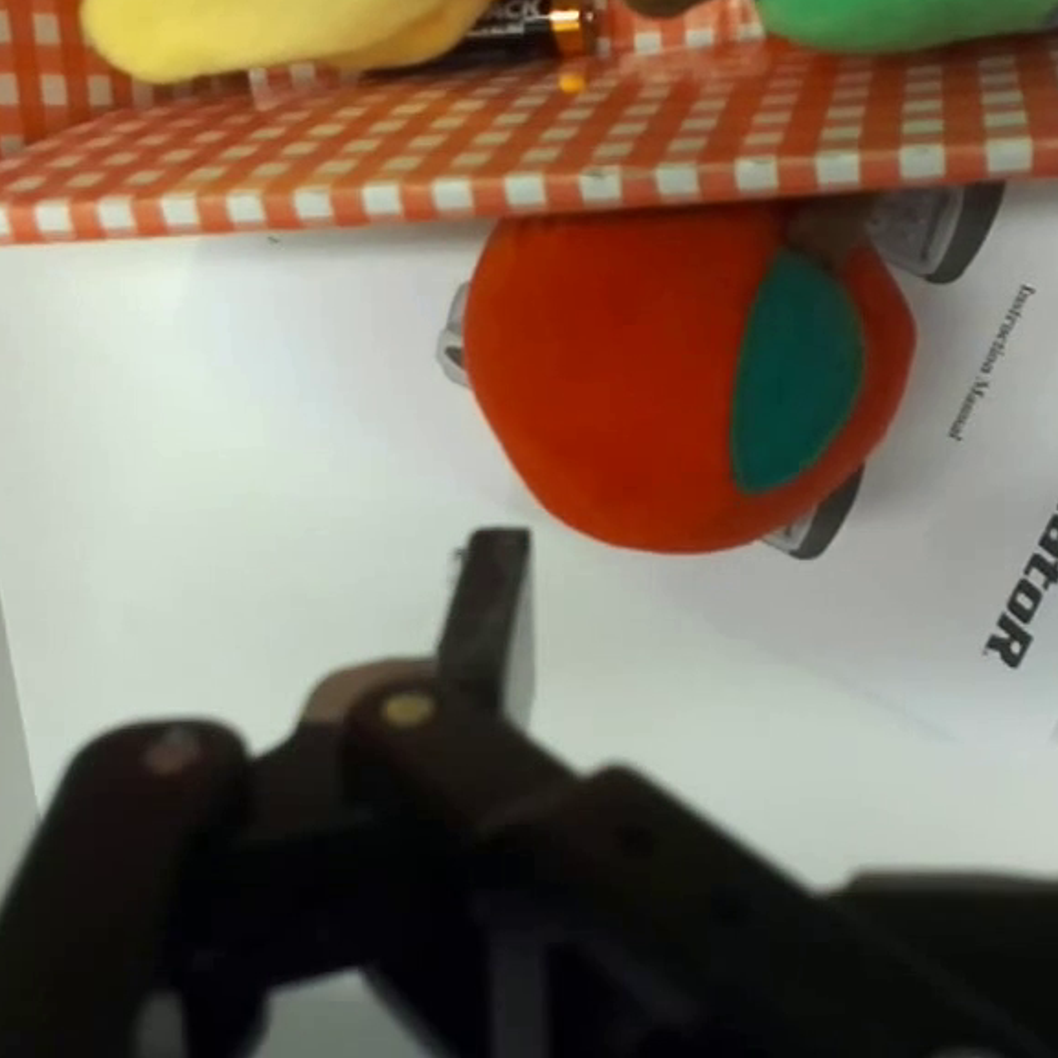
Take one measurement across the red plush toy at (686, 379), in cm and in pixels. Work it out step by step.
Actual size ≈ 7.8 cm
Opposite edges: (475, 394), (908, 365)
Apparent size = √((908 - 475)² + (394 - 365)²) = 434 px
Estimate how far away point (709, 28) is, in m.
0.25
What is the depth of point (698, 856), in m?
0.09
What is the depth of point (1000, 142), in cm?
16.5
